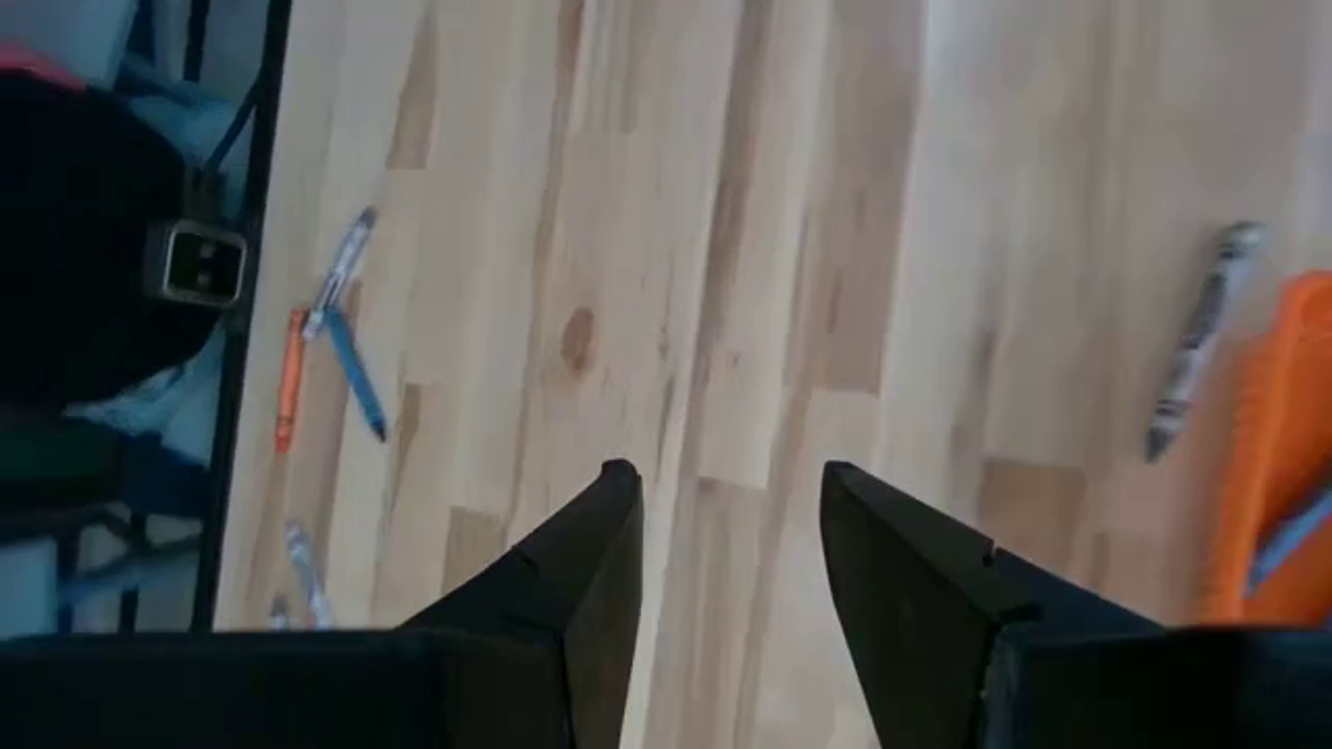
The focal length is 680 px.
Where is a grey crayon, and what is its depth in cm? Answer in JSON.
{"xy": [1204, 340], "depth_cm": 24.5}
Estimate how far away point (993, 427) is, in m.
0.276
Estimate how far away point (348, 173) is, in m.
0.416
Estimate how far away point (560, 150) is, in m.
0.359
